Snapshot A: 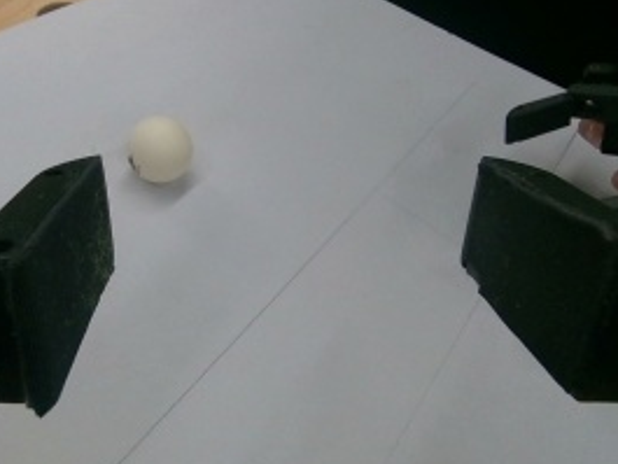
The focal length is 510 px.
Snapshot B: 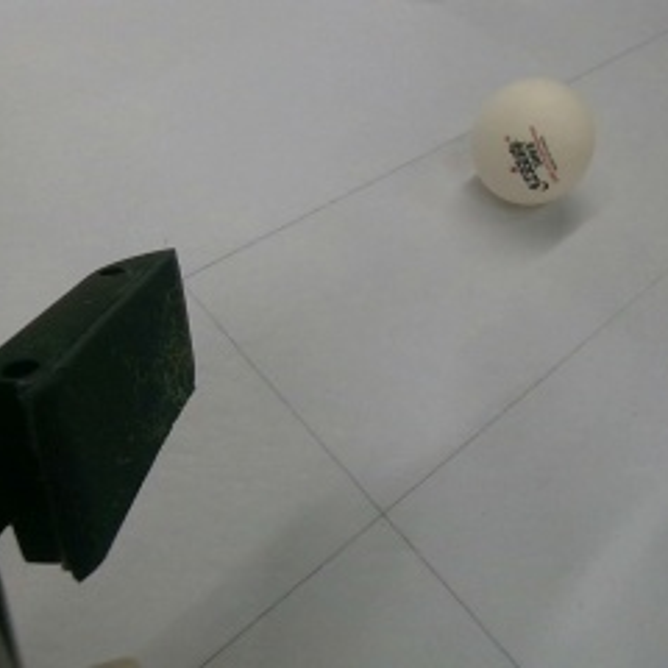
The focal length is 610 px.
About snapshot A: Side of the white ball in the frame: left.
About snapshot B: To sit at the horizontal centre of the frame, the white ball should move left.
